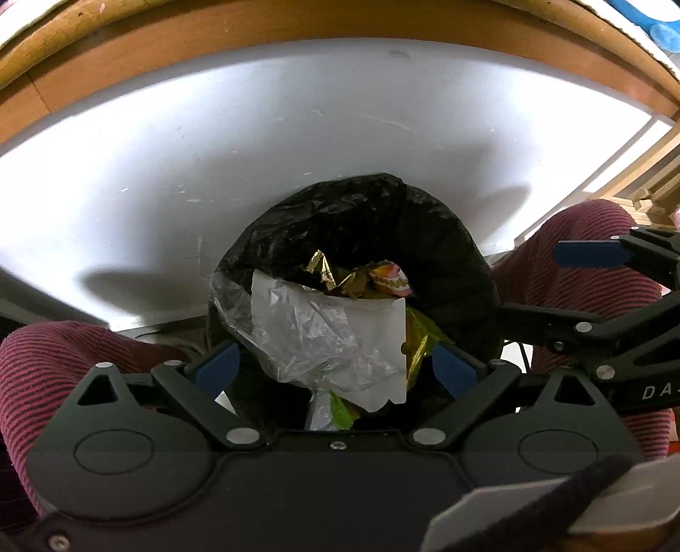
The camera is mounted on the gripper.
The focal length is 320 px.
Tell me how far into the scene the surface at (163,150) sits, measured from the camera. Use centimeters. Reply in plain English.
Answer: The depth of the surface at (163,150) is 21.5 cm.
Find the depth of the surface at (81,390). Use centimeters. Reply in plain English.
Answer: In this image, the depth of the surface at (81,390) is roughly 6.2 cm.
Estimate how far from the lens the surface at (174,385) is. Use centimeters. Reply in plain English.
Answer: Seen from the camera, the surface at (174,385) lies at a depth of 7.8 cm.
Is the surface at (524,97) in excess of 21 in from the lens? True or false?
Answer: false
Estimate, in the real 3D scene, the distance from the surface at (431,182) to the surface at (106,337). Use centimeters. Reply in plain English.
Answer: The segment joining the surface at (431,182) and the surface at (106,337) has a length of 39.5 cm.
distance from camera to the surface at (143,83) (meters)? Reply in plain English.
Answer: The surface at (143,83) lies at roughly 0.152 m from the camera.
